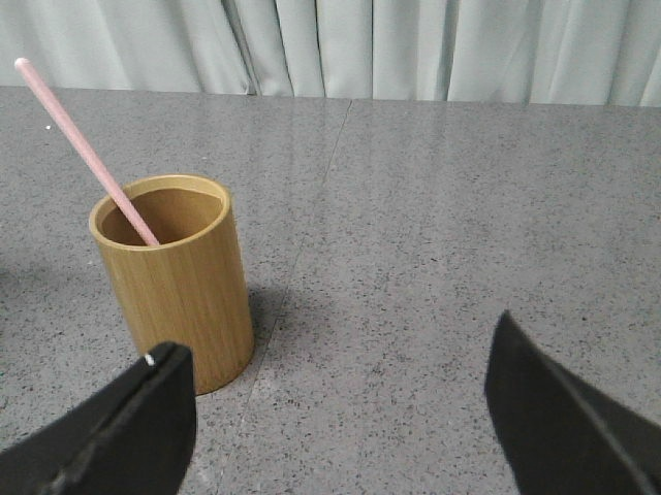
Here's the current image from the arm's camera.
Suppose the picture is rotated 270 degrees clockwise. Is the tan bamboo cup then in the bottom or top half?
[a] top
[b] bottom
b
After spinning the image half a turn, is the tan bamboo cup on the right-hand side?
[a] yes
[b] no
a
